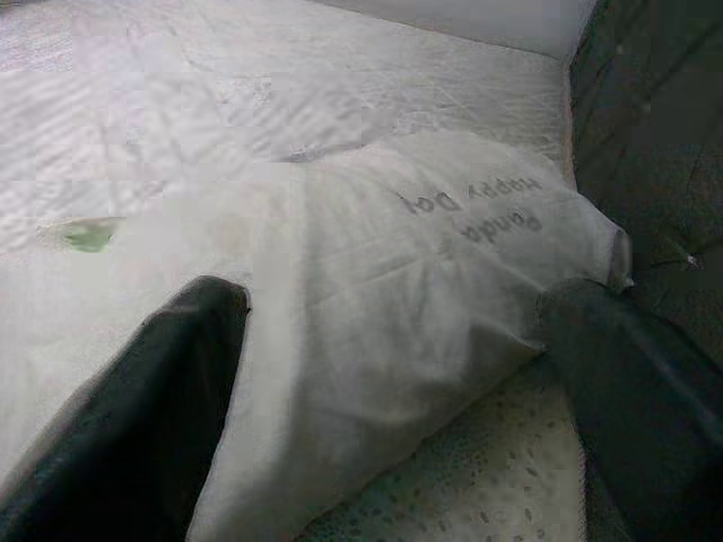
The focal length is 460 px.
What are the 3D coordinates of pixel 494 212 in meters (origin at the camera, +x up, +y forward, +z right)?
(0.047, 0.402, 0.115)

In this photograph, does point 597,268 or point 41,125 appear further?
point 41,125

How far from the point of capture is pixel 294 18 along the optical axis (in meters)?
1.161

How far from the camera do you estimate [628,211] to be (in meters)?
0.502

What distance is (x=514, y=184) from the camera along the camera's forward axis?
436 millimetres

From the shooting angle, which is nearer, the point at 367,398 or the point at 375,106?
the point at 367,398

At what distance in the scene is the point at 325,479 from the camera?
28.8 cm

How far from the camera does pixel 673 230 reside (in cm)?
39.7

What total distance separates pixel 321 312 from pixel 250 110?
615 mm

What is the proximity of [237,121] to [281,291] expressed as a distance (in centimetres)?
56.0

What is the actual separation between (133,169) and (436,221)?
1.600 feet

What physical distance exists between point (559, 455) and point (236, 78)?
83.1 centimetres

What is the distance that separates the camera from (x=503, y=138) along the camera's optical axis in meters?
0.843

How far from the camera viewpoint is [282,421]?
0.896 feet

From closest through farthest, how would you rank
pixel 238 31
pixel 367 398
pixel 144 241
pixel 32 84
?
1. pixel 367 398
2. pixel 144 241
3. pixel 32 84
4. pixel 238 31

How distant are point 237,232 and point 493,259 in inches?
7.99

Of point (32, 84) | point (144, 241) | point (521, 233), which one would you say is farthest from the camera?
point (32, 84)

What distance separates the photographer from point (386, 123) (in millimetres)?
835

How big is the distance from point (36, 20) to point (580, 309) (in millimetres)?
1264

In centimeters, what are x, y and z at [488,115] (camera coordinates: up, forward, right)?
(29.3, 89.7, 24.6)

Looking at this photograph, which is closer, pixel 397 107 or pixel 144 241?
pixel 144 241

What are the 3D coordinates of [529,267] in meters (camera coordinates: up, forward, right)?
(0.000, 0.390, 0.141)

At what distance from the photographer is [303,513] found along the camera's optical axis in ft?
0.937
